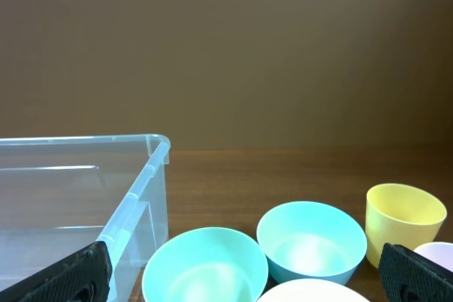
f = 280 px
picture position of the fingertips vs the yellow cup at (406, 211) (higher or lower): lower
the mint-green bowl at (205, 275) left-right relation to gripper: left
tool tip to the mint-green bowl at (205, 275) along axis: 15.9cm
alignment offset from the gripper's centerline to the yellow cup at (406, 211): 18.4cm to the right / 13.4cm down
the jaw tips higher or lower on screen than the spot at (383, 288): higher
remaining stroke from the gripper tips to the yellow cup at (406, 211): 20.7cm
